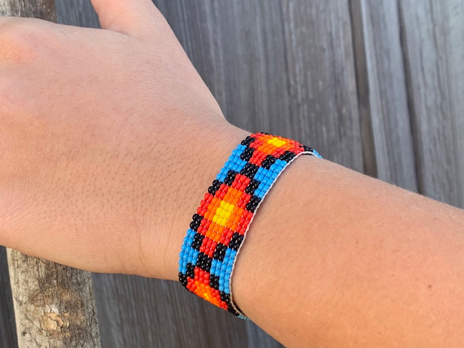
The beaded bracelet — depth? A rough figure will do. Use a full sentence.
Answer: The z-distance from the camera to the beaded bracelet is 27 centimetres.
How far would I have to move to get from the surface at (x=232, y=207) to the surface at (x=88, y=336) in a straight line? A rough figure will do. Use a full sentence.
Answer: The direct distance between the surface at (x=232, y=207) and the surface at (x=88, y=336) works out to 9 centimetres.
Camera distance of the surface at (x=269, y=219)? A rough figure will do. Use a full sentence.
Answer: From where the picture was taken, the surface at (x=269, y=219) is about 26 centimetres away.
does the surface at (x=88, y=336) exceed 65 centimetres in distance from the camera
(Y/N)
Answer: N
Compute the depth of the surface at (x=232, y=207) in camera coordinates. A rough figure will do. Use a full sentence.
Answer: From the viewpoint of this photo, the surface at (x=232, y=207) is 27 centimetres away.
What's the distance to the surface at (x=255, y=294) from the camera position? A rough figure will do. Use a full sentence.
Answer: Measured from the camera, the surface at (x=255, y=294) is 26 centimetres away.
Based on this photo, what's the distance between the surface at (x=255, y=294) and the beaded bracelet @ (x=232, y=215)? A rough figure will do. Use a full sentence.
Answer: The estimated distance from the beaded bracelet @ (x=232, y=215) to the surface at (x=255, y=294) is 3 centimetres.
